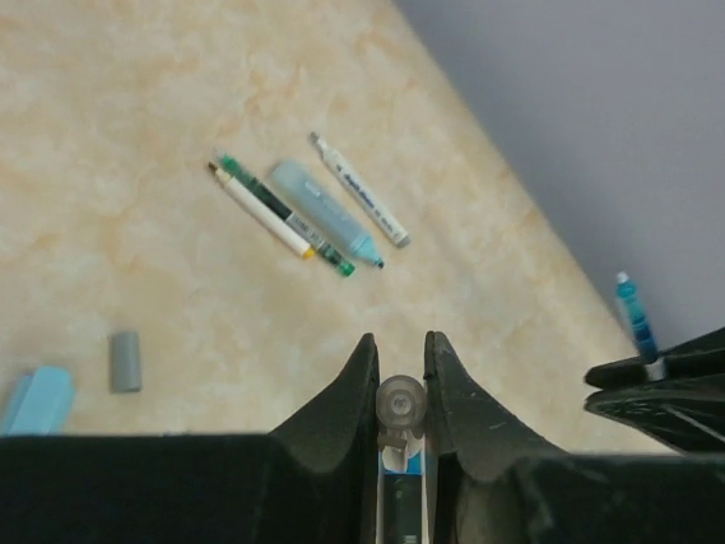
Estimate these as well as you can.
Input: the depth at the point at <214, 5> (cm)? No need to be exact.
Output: 43
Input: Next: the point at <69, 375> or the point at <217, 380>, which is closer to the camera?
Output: point at <69, 375>
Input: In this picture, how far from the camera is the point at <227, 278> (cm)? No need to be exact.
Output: 35
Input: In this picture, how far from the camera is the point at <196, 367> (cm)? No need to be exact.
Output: 32
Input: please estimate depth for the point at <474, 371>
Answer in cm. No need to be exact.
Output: 43
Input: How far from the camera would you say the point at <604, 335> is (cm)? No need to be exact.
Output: 56
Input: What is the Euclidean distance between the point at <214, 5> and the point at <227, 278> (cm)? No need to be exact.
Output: 22
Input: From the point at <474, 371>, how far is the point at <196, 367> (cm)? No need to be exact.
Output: 22
